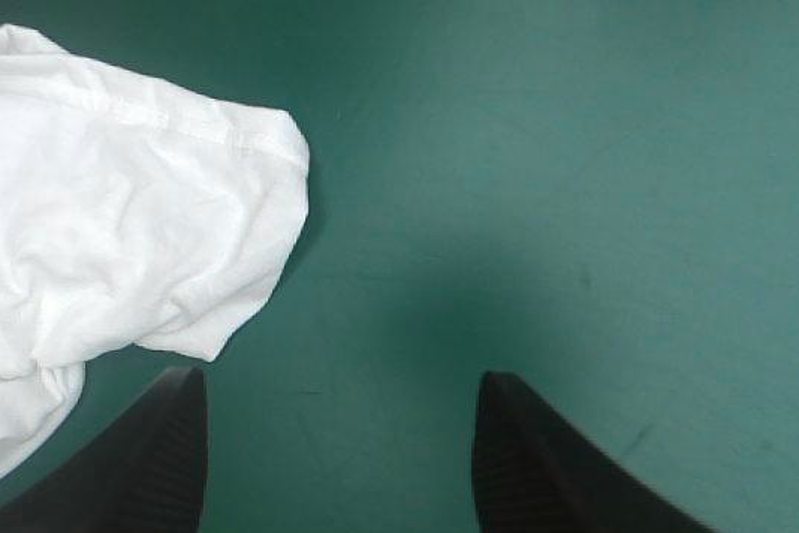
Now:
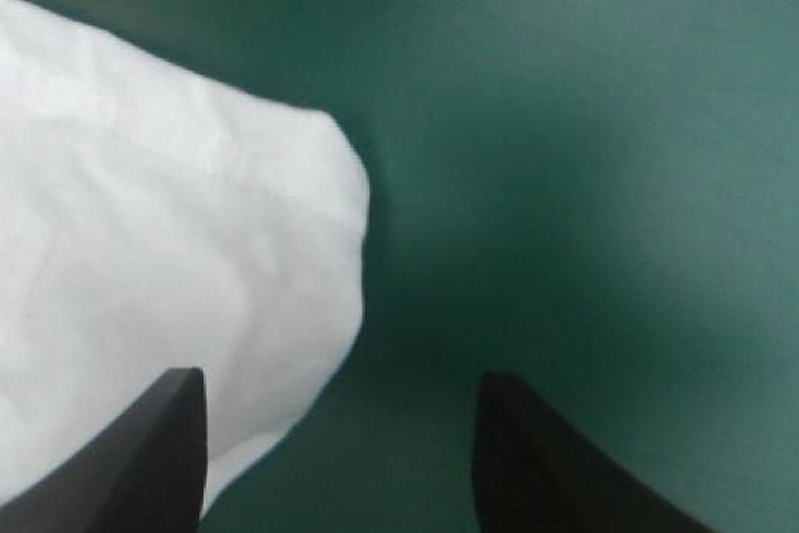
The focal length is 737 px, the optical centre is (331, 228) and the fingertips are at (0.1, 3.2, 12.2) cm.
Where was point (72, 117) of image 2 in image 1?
[142, 124]
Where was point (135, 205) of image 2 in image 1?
[180, 165]
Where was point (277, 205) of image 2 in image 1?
[261, 157]
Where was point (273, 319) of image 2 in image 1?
[259, 215]
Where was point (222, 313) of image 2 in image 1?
[231, 215]
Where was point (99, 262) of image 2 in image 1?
[161, 195]
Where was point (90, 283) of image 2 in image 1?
[157, 206]
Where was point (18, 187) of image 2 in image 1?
[111, 162]
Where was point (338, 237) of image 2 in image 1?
[294, 170]
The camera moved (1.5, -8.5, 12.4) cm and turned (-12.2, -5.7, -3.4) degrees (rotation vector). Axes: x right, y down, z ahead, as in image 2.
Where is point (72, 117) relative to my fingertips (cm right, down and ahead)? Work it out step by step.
Same point in image 1: (142, 124)
Lens distortion: small
With the camera's turn undone = (142, 124) rotated by (12.2, 5.7, 3.4) degrees = (222, -49)
Parallax in y = -49 - 117 = -166 px
Pixels from centre = -49 - 228 = -277 px
Depth = (focal length * move down - pixels from centre * move ahead) / parallax = (737 * (-8.5) - (-277) * 12.4) / (-166) = (-6264.5 - (-3434.8)) / (-166) = -2829.7 / (-166) = 17.0 cm
Right of the camera = (x - centre x) * depth / focal length = (72 - 331) * 17.0 / 737 = -6.0 cm
Down from the camera = (y - centre y) * depth / focal length = (117 - 228) * 17.0 / 737 = -2.6 cm
Offset = (right, down, depth) - fingertips = (-6.0, -2.6, 17.0) - (0.1, 3.2, 12.2) = (-6.1, -5.8, 4.8) cm
Between the fingers? no
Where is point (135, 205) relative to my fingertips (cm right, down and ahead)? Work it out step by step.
Same point in image 1: (180, 165)
Lens distortion: small
With the camera's turn undone = (180, 165) rotated by (12.2, 5.7, 3.4) degrees = (259, -3)
Parallax in y = -3 - 205 = -208 px
Pixels from centre = -3 - 228 = -231 px
Depth = (focal length * move down - pixels from centre * move ahead) / parallax = (737 * (-8.5) - (-231) * 12.4) / (-208) = (-6264.5 - (-2864.4)) / (-208) = -3400.1 / (-208) = 16.3 cm
Right of the camera = (x - centre x) * depth / focal length = (135 - 331) * 16.3 / 737 = -4.3 cm
Down from the camera = (y - centre y) * depth / focal length = (205 - 228) * 16.3 / 737 = -0.5 cm
Offset = (right, down, depth) - fingertips = (-4.3, -0.5, 16.3) - (0.1, 3.2, 12.2) = (-4.4, -3.7, 4.1) cm
Between the fingers? no
